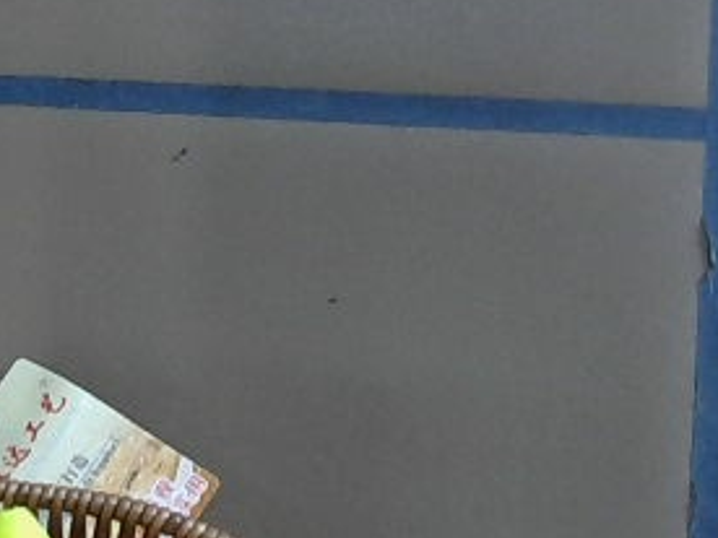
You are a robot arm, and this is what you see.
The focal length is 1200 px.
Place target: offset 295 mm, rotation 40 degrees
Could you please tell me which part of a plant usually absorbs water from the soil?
The roots.
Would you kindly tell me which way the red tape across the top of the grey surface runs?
The tape is actually blue, and it runs roughly horizontally across the photo.
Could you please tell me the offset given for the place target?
The offset given for the place target is 295 mm.
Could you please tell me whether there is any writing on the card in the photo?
Yes, there is.
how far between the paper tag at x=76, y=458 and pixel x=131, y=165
Looks like 9.3 cm.
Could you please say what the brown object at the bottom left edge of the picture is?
It appears to be the rim of a woven wicker basket.
